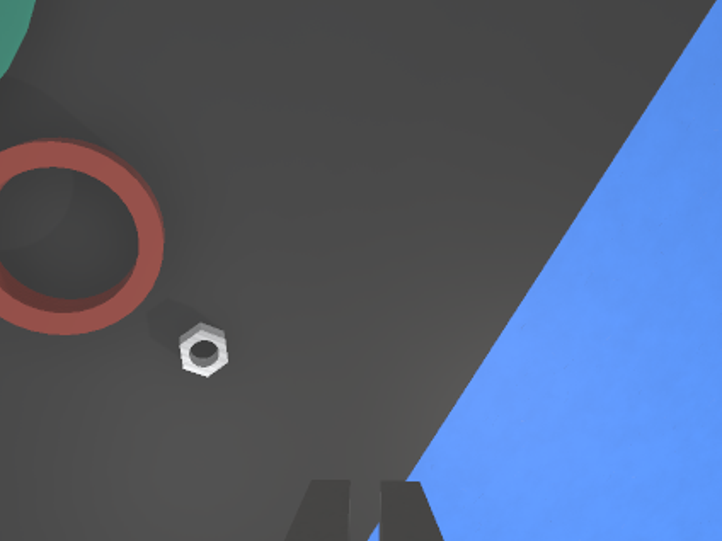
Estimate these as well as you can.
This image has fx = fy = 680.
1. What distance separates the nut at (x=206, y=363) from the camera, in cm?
40.1cm
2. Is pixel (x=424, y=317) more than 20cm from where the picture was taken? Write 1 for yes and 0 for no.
1
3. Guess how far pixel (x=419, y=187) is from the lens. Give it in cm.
41.3cm
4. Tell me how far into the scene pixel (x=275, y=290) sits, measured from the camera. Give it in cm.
40.8cm
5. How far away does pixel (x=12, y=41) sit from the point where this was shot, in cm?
32.4cm
